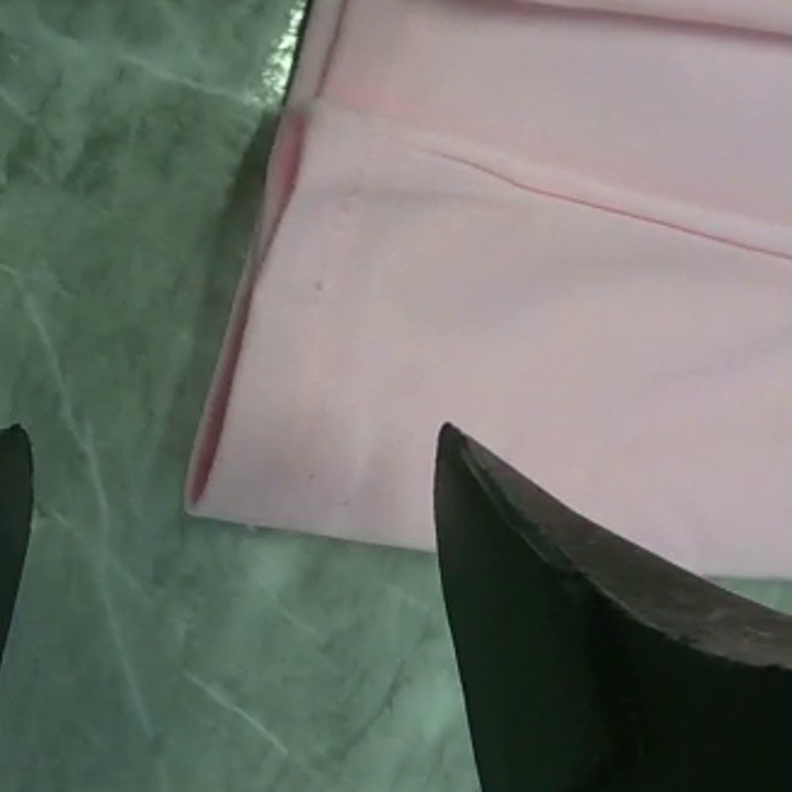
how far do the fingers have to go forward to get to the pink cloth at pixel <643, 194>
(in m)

I'd say 0.066m.

